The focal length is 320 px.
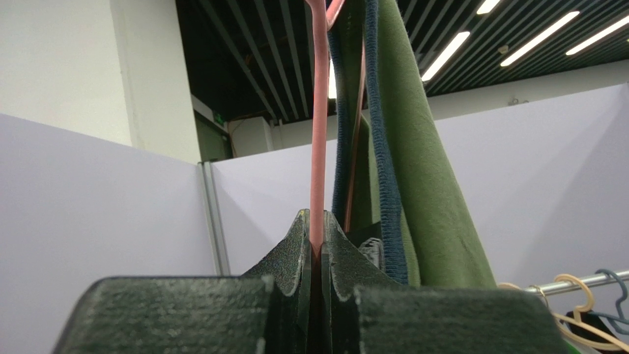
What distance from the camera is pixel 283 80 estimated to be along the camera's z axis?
3.85 m

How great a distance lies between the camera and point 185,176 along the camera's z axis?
793 mm

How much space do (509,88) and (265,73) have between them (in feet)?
11.16

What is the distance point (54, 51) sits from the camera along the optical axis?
111.7cm

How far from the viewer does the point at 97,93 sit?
1.09m

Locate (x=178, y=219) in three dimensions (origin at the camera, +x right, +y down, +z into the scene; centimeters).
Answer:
(-32.1, 8.9, 72.4)

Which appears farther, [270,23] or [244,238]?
[270,23]

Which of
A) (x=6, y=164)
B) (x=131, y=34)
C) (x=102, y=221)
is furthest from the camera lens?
(x=131, y=34)

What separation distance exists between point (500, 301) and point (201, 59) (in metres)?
3.66

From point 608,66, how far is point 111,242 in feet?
19.96

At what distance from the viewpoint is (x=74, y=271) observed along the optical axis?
0.44m

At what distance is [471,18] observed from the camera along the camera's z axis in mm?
3070

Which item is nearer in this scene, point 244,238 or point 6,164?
point 6,164

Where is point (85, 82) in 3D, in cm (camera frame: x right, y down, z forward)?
(-81.1, -33.9, 109.5)

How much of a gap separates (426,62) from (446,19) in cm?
67.6

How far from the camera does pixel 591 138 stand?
86.3cm

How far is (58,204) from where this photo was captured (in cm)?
43.8
